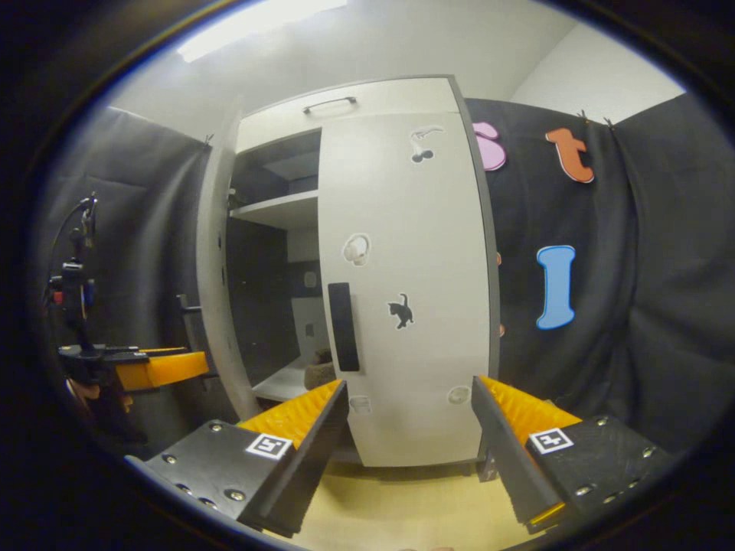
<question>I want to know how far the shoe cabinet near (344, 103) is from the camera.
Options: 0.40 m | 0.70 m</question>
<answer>0.40 m</answer>
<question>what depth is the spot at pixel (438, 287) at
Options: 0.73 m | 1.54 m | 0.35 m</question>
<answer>0.35 m</answer>
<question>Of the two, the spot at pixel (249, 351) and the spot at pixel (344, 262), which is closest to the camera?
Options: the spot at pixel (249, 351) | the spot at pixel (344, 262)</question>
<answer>the spot at pixel (344, 262)</answer>
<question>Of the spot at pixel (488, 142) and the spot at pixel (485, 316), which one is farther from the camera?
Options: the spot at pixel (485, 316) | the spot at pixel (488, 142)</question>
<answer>the spot at pixel (488, 142)</answer>
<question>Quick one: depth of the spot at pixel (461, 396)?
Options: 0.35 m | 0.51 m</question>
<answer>0.35 m</answer>
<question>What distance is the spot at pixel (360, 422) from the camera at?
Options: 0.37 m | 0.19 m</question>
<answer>0.37 m</answer>
